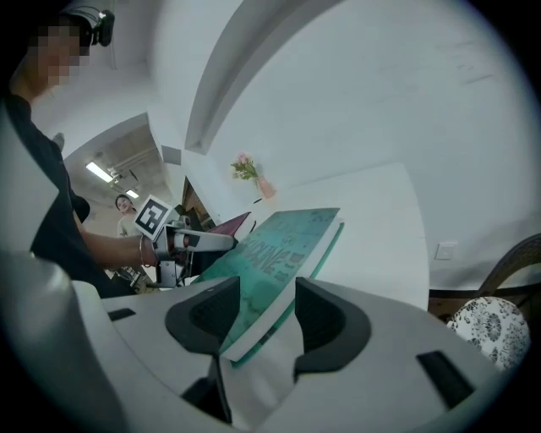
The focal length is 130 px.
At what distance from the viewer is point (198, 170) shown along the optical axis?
114.2 cm

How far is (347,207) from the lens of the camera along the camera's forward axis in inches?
10.56

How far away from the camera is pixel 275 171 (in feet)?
2.301

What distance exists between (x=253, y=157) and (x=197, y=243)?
69.1cm

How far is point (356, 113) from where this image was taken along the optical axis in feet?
1.004

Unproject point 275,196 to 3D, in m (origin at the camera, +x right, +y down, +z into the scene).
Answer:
(0.034, -0.086, 0.689)

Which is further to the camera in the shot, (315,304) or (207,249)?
(207,249)

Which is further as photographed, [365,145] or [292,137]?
[292,137]

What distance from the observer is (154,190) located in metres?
4.104

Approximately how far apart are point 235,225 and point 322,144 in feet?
1.464

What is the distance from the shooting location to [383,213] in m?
0.191

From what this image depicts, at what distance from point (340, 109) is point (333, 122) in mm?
51

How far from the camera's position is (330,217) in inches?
7.42

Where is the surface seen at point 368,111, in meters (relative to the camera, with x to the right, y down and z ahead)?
(0.315, -0.319, 0.275)

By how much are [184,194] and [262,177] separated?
3025mm

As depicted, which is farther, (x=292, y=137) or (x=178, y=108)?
(x=178, y=108)

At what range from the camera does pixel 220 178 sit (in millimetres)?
1237

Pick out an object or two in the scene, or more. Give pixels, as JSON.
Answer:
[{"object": "book", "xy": [287, 237]}]
